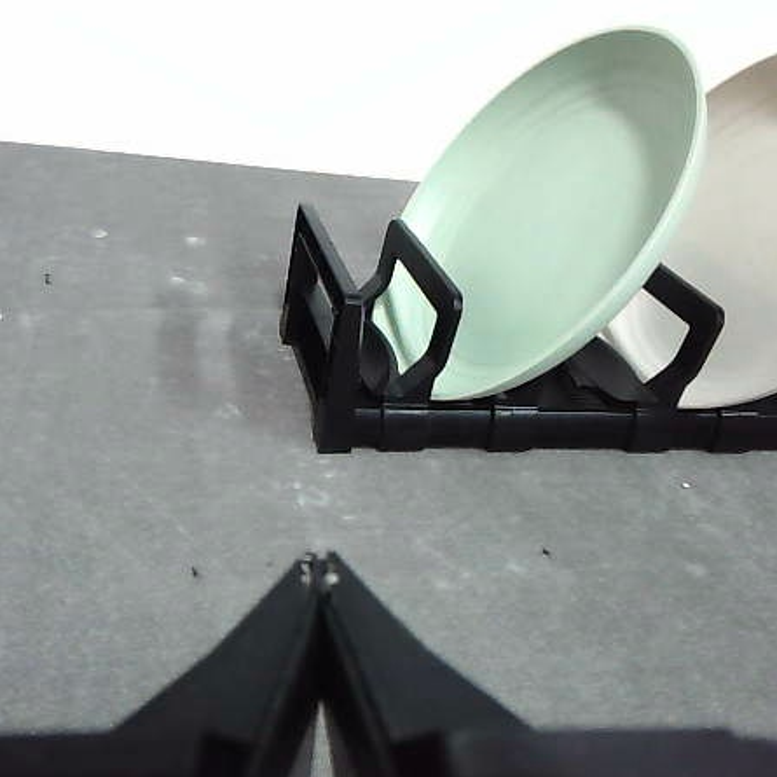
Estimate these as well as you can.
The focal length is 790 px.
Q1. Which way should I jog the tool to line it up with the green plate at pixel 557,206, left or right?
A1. Right.

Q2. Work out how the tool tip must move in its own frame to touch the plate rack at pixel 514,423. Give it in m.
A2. Right: 0.096 m, down: 0.066 m, forward: 0.248 m.

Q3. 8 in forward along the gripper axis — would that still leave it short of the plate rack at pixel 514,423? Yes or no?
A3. Yes.

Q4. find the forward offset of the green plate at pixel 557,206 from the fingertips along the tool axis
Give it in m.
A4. 0.297 m.

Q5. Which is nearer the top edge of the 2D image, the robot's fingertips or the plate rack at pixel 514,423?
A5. The plate rack at pixel 514,423.

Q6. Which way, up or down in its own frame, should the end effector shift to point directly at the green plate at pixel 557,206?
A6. Up.

